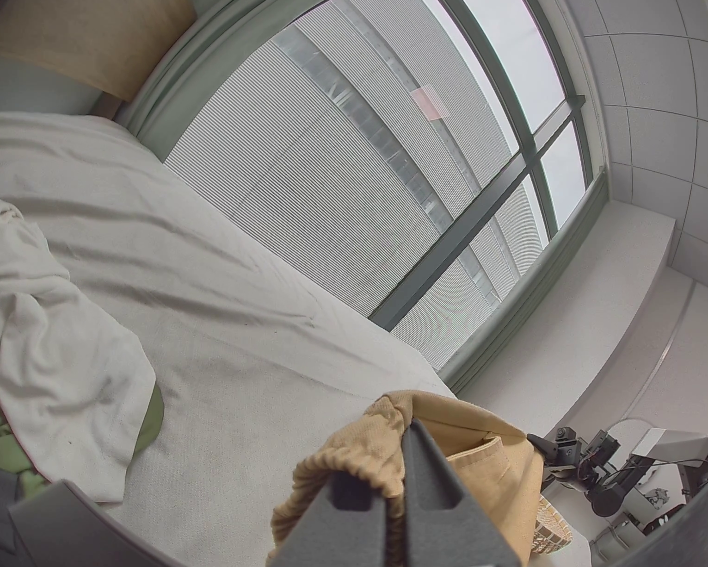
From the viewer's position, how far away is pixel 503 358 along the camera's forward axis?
1753 mm

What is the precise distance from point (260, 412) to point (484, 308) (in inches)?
69.53

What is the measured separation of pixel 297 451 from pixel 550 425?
1.97 meters

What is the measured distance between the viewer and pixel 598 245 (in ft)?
5.08

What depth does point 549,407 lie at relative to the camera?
51.01 inches

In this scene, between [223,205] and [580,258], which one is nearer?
[223,205]

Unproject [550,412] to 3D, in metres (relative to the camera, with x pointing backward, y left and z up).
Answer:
(-1.274, -1.442, -0.970)

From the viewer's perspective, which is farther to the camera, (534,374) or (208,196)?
(534,374)

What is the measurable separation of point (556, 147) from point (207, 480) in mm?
2445

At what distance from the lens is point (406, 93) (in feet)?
3.27

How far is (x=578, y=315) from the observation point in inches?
57.26

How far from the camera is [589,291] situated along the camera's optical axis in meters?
1.46

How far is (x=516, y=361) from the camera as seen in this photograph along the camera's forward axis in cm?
166.7

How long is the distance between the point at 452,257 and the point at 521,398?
129.9cm

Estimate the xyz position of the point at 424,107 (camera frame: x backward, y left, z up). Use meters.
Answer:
(-1.050, -0.337, 0.927)

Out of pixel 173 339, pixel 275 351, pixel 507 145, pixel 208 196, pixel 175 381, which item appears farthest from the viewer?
pixel 507 145

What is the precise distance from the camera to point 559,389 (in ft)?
4.29

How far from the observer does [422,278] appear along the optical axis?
4.531 feet

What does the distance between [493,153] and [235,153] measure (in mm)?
1486

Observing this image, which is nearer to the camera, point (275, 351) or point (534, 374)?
point (275, 351)

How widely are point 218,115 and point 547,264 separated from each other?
2.32 m

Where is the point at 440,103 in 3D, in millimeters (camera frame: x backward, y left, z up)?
(-1061, -433, 979)

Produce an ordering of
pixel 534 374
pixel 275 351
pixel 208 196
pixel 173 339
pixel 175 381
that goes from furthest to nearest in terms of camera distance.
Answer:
pixel 534 374 → pixel 208 196 → pixel 275 351 → pixel 173 339 → pixel 175 381
